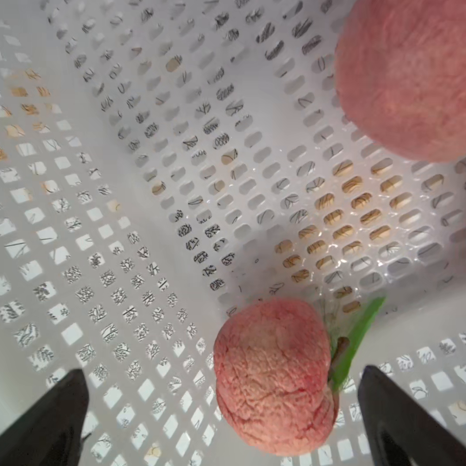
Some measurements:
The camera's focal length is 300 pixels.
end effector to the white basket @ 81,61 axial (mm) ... 142
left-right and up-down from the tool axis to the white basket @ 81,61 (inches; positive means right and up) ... [-3.5, 3.4]
